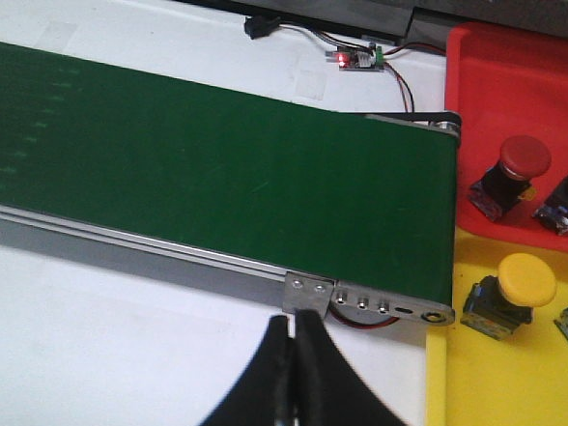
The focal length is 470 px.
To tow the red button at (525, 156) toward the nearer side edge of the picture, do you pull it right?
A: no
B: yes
B
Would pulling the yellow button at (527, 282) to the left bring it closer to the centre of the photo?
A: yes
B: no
A
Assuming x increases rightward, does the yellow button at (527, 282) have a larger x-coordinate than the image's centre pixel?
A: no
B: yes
B
